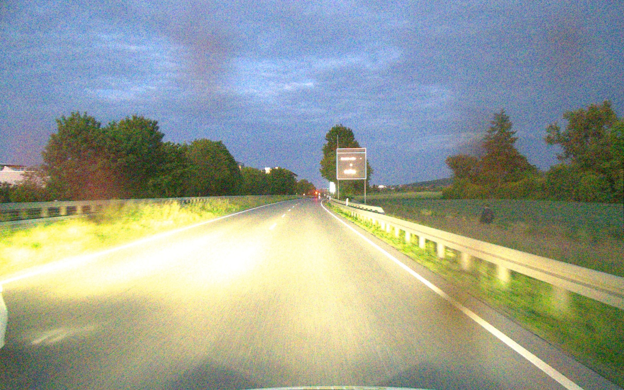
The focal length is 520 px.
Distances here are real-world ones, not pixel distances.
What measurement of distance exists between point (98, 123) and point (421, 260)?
5126 cm

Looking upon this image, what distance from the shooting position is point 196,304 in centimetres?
717

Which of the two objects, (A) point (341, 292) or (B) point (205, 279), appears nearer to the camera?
(A) point (341, 292)

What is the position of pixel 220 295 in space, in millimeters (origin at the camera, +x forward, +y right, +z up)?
(7798, -1434, -1474)

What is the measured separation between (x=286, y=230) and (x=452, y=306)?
14618 millimetres

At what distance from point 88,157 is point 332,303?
1984 inches

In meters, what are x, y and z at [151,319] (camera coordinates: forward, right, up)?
(6.33, -1.99, -1.47)

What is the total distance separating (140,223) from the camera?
19.9 meters

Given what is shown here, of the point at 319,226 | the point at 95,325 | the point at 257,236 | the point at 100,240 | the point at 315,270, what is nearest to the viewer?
the point at 95,325

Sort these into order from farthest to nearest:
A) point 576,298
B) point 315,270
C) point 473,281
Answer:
1. point 315,270
2. point 473,281
3. point 576,298

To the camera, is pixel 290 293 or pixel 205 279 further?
pixel 205 279

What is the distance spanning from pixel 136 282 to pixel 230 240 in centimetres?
807

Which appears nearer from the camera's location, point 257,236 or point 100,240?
point 100,240

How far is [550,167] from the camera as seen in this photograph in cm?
7513

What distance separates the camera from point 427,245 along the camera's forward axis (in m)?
15.1

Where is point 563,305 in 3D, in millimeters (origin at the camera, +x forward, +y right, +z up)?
(6701, 3147, -1383)

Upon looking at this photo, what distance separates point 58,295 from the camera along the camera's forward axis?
25.5 feet

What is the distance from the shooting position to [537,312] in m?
6.73

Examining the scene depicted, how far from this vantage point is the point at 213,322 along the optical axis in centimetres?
626

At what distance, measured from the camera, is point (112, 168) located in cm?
5274

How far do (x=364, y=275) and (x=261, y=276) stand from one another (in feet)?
6.32

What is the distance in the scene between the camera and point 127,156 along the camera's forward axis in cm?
5475

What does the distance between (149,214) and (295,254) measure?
39.1ft
